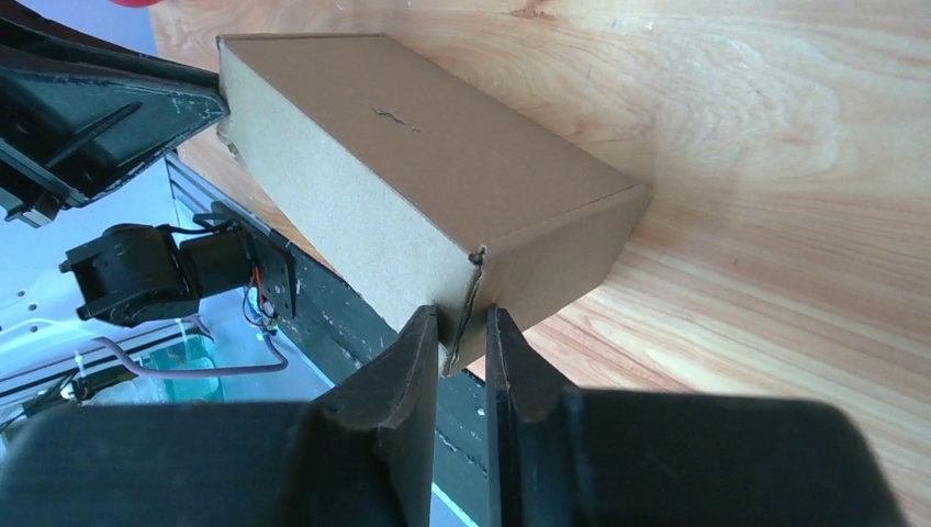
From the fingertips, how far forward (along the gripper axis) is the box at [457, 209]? In the gripper's forward direction, the gap from the tips to the box at [457, 209] measures 2.0 centimetres.
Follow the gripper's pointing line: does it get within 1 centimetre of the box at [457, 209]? Nope
